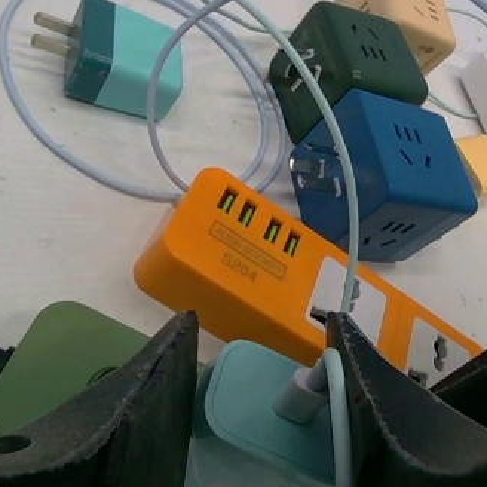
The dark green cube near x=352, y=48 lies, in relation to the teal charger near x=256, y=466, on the right side of it in the image.
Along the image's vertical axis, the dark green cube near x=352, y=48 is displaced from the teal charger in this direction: up.
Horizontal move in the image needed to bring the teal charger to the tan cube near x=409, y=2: right.
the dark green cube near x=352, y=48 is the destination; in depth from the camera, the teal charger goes farther
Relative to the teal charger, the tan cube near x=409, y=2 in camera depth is farther.
